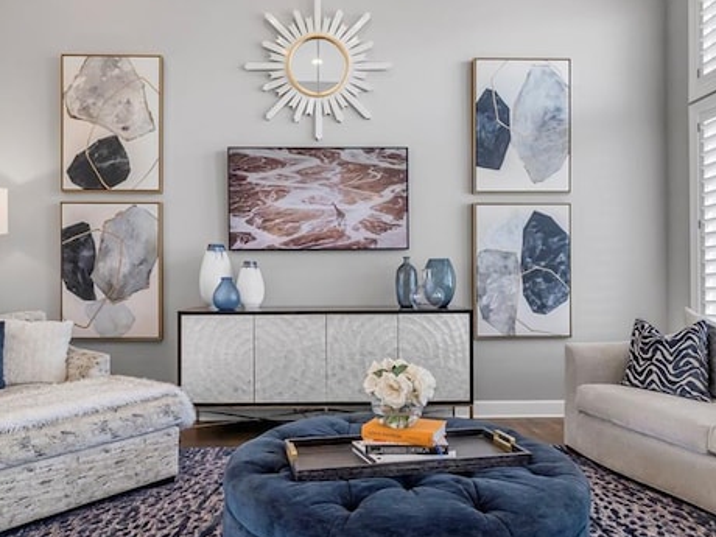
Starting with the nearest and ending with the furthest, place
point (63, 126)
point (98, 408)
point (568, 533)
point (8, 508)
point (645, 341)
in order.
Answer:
1. point (568, 533)
2. point (8, 508)
3. point (98, 408)
4. point (645, 341)
5. point (63, 126)

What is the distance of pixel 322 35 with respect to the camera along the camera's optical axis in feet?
12.7

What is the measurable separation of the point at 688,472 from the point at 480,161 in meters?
2.39

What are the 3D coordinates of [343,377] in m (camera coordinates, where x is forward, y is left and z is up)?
(3.35, 0.10, -0.71)

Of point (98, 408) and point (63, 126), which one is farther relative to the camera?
point (63, 126)

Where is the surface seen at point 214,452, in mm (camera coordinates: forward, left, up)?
(2986, 851, -1083)

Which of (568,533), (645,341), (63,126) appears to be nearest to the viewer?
(568,533)

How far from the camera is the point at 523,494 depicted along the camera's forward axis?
4.73 feet

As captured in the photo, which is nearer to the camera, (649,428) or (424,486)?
(424,486)

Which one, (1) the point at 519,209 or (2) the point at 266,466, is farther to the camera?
(1) the point at 519,209

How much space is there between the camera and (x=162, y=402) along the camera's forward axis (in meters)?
2.48

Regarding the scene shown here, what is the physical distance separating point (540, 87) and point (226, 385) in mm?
3108

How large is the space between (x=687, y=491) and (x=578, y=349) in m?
0.92

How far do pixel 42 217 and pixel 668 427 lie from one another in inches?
160

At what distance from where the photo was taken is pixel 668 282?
4.06 metres

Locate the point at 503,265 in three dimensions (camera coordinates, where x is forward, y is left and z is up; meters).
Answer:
(3.93, -1.06, 0.02)

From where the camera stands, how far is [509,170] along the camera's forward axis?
3970mm

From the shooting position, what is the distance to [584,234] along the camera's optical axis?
13.3 ft

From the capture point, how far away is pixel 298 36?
3.87m

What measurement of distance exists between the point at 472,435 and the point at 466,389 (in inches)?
58.8

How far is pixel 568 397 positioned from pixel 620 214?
167 centimetres

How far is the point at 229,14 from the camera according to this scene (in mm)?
3872

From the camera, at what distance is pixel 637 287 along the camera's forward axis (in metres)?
4.07
